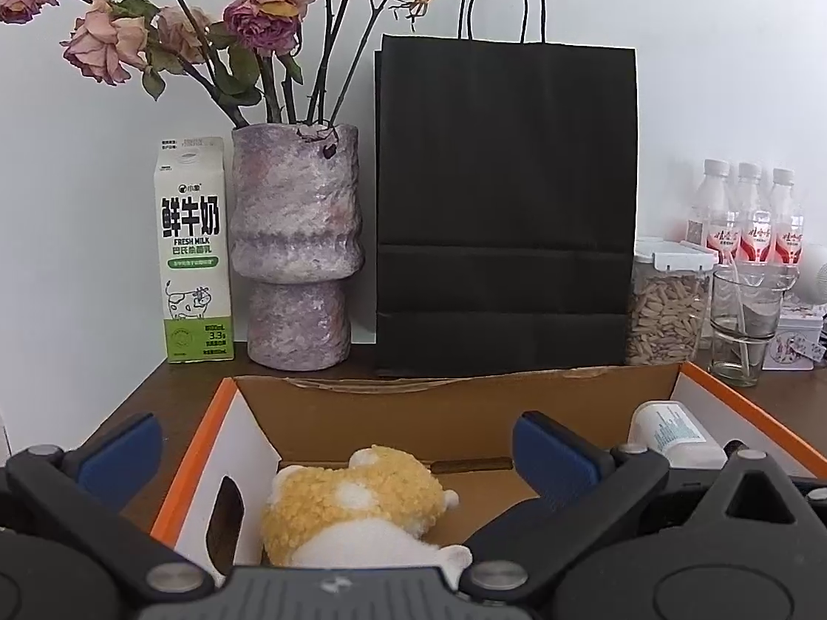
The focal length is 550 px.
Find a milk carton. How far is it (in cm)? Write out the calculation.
Location: (188, 177)
Endpoints: (187, 139), (199, 360)
Apparent size = √((199 - 187)² + (360 - 139)²) = 221 px
True size ≈ 23.1 cm
Distance = focal length · true size / apparent size = 550 · 23.1 / 221 = 57.5 cm
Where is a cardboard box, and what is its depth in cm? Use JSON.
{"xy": [262, 424], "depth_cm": 35.7}
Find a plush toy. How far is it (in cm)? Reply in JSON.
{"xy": [369, 514], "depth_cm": 23.7}
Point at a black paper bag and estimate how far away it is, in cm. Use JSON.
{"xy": [505, 147], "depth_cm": 49.1}
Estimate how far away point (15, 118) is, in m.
0.629
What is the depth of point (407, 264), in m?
0.514
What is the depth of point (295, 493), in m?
0.245
